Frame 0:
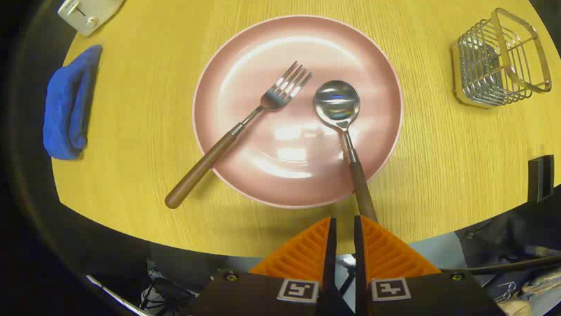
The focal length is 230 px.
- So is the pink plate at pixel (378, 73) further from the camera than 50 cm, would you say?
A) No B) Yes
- A) No
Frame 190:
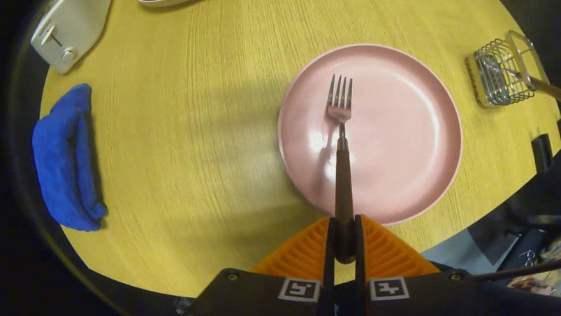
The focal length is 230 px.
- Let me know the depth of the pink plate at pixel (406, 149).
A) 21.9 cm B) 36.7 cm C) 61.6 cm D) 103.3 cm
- A) 21.9 cm
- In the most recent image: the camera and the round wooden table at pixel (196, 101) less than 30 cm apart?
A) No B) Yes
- B) Yes
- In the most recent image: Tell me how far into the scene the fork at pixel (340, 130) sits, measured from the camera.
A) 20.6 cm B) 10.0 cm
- A) 20.6 cm
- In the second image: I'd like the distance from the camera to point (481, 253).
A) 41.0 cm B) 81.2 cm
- B) 81.2 cm
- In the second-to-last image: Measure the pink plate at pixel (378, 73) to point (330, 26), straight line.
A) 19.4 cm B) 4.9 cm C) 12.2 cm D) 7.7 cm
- D) 7.7 cm
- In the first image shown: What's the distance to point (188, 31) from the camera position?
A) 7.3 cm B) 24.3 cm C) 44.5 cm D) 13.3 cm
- B) 24.3 cm
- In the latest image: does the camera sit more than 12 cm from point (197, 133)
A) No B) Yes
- B) Yes
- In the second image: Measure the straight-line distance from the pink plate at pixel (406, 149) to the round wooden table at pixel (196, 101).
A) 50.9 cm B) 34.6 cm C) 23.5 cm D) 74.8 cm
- C) 23.5 cm
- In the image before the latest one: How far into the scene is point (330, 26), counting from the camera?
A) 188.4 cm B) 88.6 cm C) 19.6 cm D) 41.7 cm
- C) 19.6 cm
